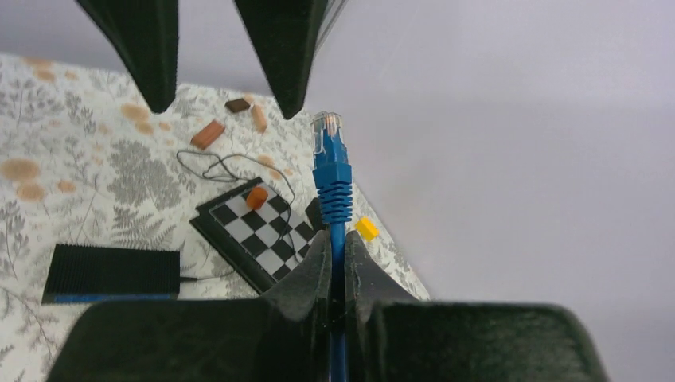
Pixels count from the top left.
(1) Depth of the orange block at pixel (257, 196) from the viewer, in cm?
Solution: approximately 58.7cm
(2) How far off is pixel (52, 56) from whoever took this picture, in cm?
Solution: approximately 64.8cm
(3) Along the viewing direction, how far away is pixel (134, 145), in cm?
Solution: approximately 59.3cm
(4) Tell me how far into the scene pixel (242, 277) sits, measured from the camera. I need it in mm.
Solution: approximately 544mm
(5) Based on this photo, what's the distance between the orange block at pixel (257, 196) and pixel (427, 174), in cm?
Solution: approximately 38.1cm
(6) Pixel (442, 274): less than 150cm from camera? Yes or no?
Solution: yes
